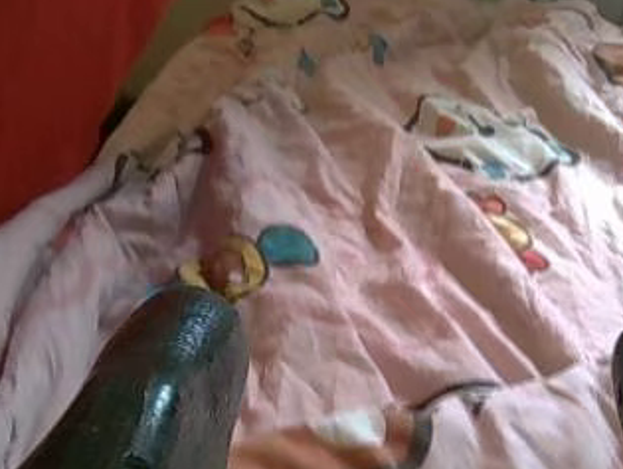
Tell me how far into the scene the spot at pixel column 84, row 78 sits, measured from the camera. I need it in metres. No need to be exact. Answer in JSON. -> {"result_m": 0.60}
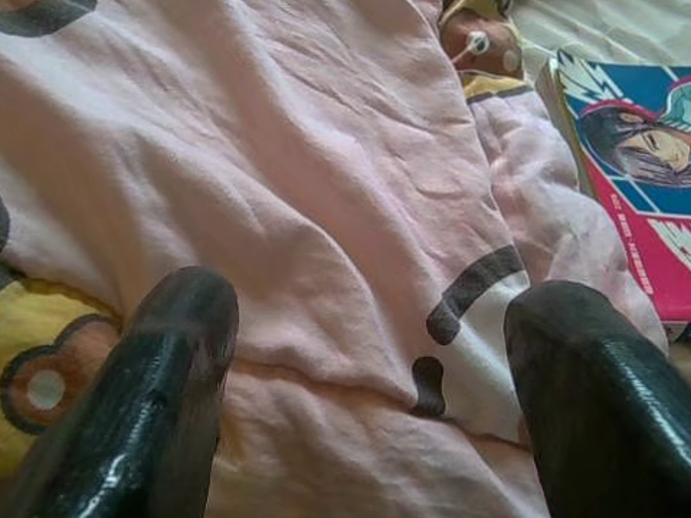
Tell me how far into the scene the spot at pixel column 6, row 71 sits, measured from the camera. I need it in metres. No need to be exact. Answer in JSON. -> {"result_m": 0.16}
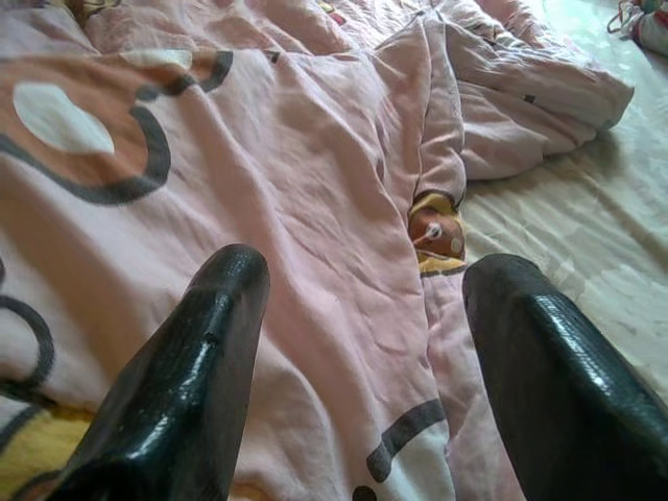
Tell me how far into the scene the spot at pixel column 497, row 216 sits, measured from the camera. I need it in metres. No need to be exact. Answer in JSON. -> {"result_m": 0.35}
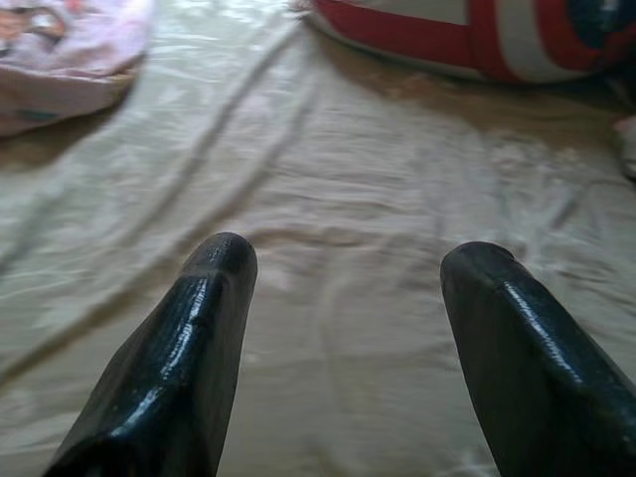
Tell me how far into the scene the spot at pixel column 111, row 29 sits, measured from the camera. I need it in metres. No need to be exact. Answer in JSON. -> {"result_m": 0.53}
